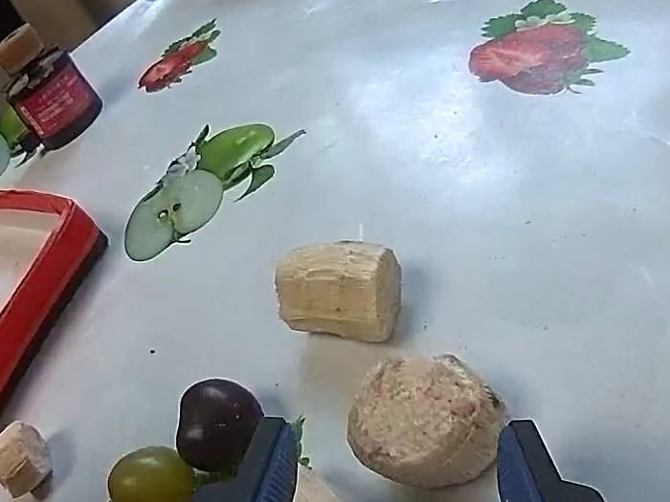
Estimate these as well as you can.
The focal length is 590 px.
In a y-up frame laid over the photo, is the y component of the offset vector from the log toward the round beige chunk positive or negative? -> negative
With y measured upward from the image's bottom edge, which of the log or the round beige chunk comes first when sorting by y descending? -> the log
